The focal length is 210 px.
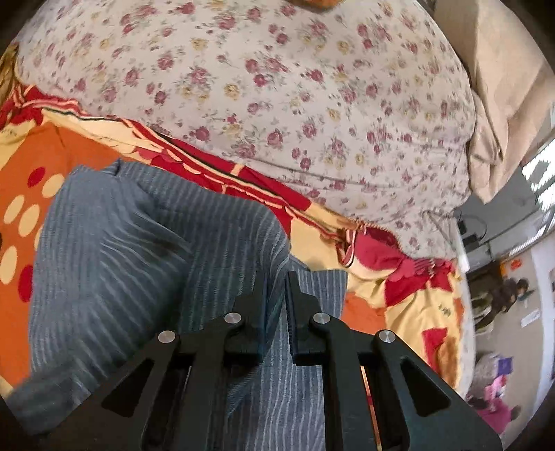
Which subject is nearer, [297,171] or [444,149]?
[297,171]

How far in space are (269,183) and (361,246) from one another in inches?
8.09

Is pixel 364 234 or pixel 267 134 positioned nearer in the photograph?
pixel 267 134

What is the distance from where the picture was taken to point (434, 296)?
1.117 feet

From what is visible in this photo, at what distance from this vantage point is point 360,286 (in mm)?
343

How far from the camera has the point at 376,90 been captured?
1.041 ft

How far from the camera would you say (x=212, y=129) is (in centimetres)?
29.2

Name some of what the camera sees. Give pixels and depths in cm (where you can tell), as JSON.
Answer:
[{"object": "floral bedsheet", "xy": [277, 86], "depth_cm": 28.6}, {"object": "grey striped garment", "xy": [121, 264]}, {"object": "room floor", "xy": [521, 341]}]

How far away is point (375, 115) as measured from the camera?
35.4cm

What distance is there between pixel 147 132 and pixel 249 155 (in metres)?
0.172

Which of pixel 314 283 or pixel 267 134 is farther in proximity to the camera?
pixel 267 134

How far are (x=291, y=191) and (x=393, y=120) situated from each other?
0.281 meters

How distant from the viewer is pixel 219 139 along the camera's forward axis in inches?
12.01

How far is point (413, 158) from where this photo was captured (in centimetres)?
40.7

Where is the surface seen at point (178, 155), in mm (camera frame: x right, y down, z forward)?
(-144, -107, 282)

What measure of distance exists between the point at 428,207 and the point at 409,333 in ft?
1.187

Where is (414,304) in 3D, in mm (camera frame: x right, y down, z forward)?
(276, 153, 335)

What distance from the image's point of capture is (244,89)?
27.3cm
